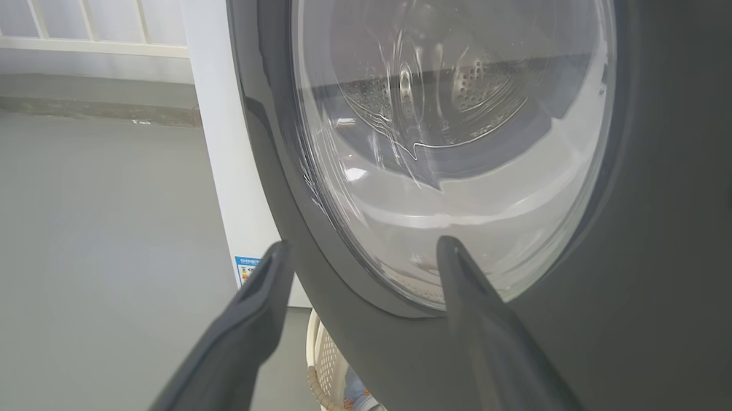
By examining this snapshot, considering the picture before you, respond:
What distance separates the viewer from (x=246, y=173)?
1.571 feet

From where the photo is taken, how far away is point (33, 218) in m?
0.792

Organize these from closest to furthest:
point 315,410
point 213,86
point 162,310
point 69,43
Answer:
point 213,86 → point 315,410 → point 162,310 → point 69,43

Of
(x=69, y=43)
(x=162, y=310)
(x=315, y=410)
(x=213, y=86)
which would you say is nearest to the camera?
(x=213, y=86)

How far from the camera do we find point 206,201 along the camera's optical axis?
0.868 meters

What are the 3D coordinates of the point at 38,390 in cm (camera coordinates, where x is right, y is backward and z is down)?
(-46.4, -51.8, 26.2)

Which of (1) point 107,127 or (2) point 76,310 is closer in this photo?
(2) point 76,310

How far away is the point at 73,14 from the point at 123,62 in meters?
0.173

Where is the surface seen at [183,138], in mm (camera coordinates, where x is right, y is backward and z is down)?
(-551, -1100, -202)

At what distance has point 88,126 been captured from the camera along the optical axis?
111.3 centimetres

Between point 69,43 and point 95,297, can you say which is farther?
point 69,43

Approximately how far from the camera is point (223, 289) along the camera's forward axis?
675 mm

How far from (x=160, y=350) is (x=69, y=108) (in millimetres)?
935

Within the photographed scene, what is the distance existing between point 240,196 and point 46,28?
1.091 meters

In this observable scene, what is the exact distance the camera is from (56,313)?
616 millimetres

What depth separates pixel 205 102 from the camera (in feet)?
1.409

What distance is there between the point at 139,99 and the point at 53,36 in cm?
31.3

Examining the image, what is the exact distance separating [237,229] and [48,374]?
1.141 ft

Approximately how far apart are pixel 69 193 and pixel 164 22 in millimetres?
548

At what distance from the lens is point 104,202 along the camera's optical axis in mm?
846

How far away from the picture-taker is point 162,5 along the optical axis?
1007mm

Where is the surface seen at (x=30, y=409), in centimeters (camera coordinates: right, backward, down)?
(-45.9, -49.8, 27.9)

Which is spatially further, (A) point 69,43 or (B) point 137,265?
(A) point 69,43
